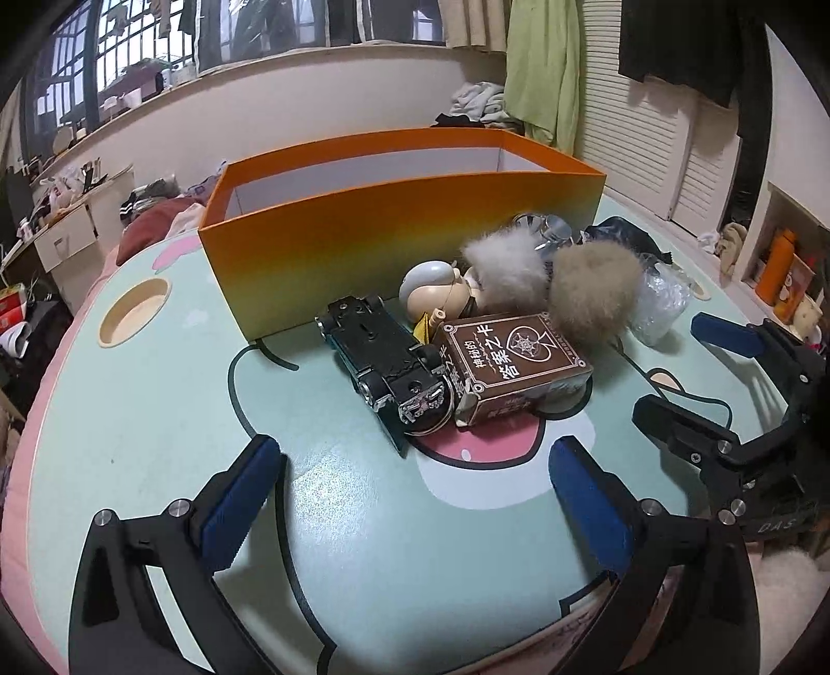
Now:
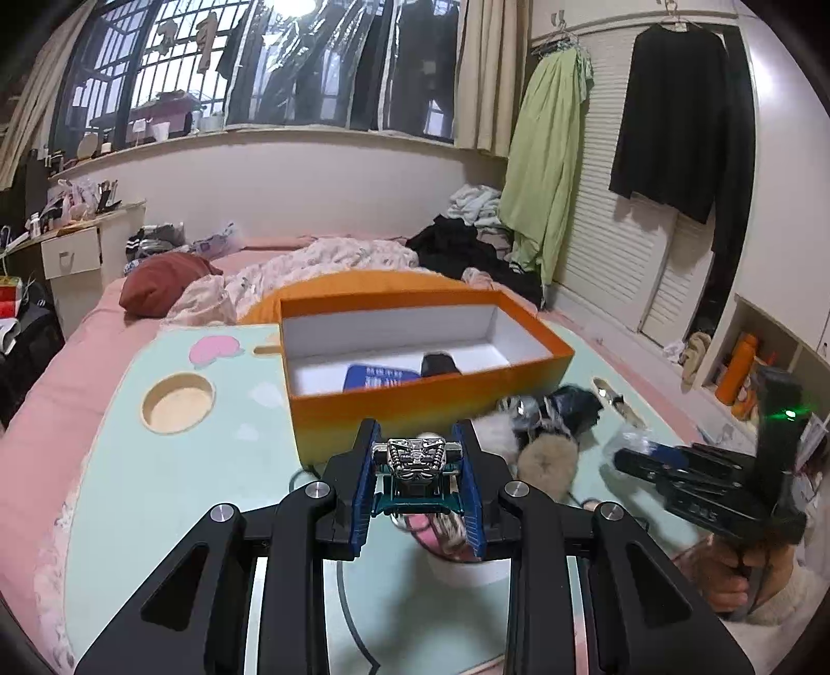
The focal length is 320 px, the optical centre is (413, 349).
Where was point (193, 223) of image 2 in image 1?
[184, 171]
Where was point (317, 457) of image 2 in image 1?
[267, 325]
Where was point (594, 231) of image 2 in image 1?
[610, 118]
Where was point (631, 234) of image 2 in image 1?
[650, 119]
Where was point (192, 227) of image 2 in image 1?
[184, 176]
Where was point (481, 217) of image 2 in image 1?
[487, 112]
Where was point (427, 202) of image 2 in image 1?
[426, 106]
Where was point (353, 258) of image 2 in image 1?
hidden
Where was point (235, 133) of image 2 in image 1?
[210, 76]
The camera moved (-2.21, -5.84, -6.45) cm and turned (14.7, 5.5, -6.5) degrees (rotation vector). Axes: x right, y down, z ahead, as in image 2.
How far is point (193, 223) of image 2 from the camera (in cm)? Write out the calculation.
In image 1: (184, 171)
Lens distortion: too large to triangulate
Estimated depth ≈ 114.9 cm
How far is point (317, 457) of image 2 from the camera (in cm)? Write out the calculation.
In image 1: (267, 325)
Lens distortion: too large to triangulate
Estimated depth ≈ 19.9 cm
